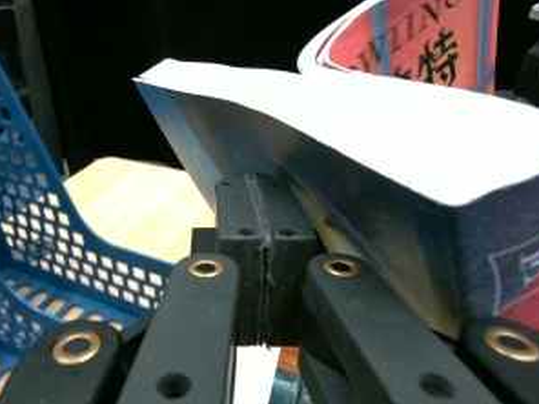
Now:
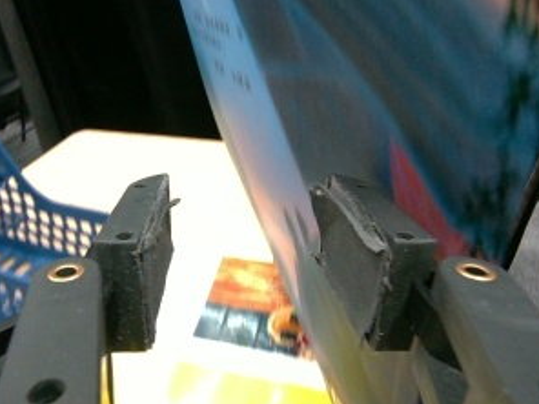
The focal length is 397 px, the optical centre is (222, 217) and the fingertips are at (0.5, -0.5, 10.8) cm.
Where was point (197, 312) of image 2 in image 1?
[268, 380]
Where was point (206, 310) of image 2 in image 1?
[278, 377]
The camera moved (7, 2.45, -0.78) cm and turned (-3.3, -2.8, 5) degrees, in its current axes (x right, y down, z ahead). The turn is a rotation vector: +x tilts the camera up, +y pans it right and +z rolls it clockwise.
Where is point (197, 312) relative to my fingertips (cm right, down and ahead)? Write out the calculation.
Match in image 1: (268, 380)
Lens distortion: small
With the camera's turn undone = (268, 380) rotated by (3.3, 2.8, -5) degrees = (299, 350)
Parallax in x = 299 - 197 = 102 px
Pixels from centre = 299 - 222 = 77 px
Depth = (focal length * move right - pixels from centre * move ahead) / parallax = (397 * 7 - 77 * (-0.78)) / 102 = (2779 - (-60.06)) / 102 = 2839.06 / 102 = 27.8 cm
Right of the camera = (x - centre x) * depth / focal length = (197 - 222) * 27.8 / 397 = -1.8 cm
Down from the camera = (y - centre y) * depth / focal length = (312 - 217) * 27.8 / 397 = 6.7 cm
From the fingertips = (right, down, depth) - fingertips = (-1.8, 6.7, 27.8) - (0.5, -0.5, 10.8) = (-2.3, 7.2, 17.0) cm
Would the fingertips close on that exact spot? no
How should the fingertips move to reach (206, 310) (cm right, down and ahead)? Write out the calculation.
Match in image 1: (278, 377)
Lens distortion: small
With the camera's turn undone = (278, 377) rotated by (3.3, 2.8, -5) degrees = (309, 346)
Parallax in x = 309 - 206 = 103 px
Pixels from centre = 309 - 222 = 87 px
Depth = (focal length * move right - pixels from centre * move ahead) / parallax = (397 * 7 - 87 * (-0.78)) / 103 = (2779 - (-67.86)) / 103 = 2846.86 / 103 = 27.6 cm
Right of the camera = (x - centre x) * depth / focal length = (206 - 222) * 27.6 / 397 = -1.1 cm
Down from the camera = (y - centre y) * depth / focal length = (310 - 217) * 27.6 / 397 = 6.5 cm
From the fingertips = (right, down, depth) - fingertips = (-1.1, 6.5, 27.6) - (0.5, -0.5, 10.8) = (-1.6, 7.0, 16.8) cm
Would the fingertips close on that exact spot? no
